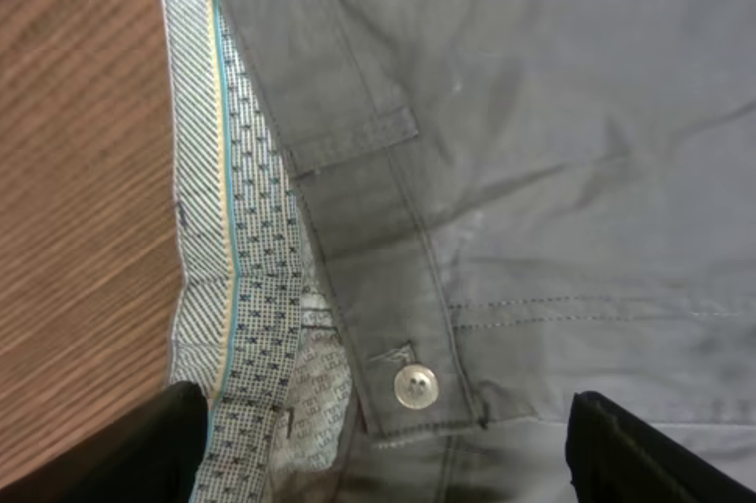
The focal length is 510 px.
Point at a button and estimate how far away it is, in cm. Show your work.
Location: (416, 386)
Endpoints: (393, 386), (438, 386)
Span in pixels = 438 - 393 = 45 px
Physical span: about 1.7 cm
Distance = focal length * physical span / span in pixels = 510 * 1.7 / 45 = 19.3 cm
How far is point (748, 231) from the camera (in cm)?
18.5
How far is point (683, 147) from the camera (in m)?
0.186
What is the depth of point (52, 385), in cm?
18.9
